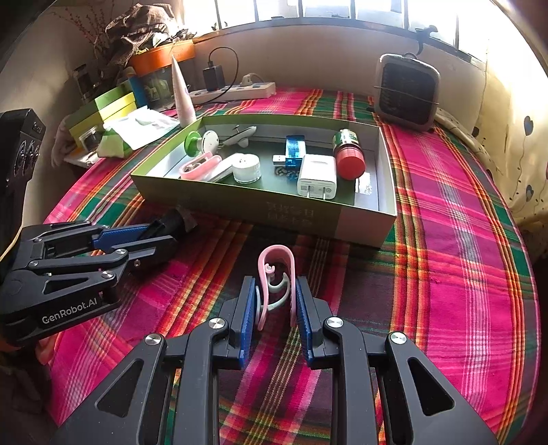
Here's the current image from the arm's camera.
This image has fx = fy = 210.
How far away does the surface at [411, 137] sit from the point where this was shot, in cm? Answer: The depth is 26.7 cm.
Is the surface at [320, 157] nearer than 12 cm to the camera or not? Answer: no
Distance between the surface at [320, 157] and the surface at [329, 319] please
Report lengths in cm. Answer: It's about 14.9 cm.
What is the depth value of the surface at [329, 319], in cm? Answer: It's roughly 7.9 cm from the lens.
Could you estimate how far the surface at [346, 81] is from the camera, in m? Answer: It's about 0.429 m away.
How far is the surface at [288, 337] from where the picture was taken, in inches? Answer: About 4.4 in.
